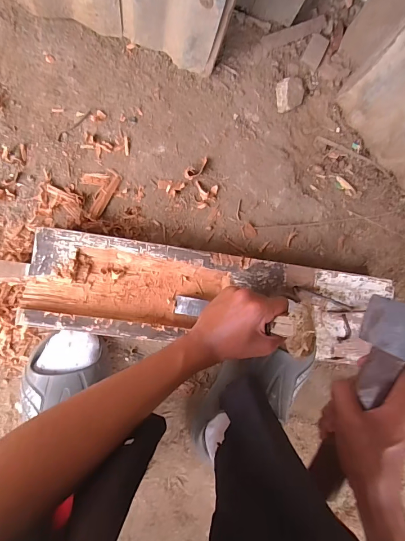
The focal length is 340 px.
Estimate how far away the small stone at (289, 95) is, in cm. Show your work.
Opposite edges: (289, 76), (289, 111)
Real span ≈ 5.9 cm
Span in the image = 111 − 76 = 35 px
Distance = focal length × real span ÷ span in the image = 340 × 5.9 ÷ 35 = 57.3 cm
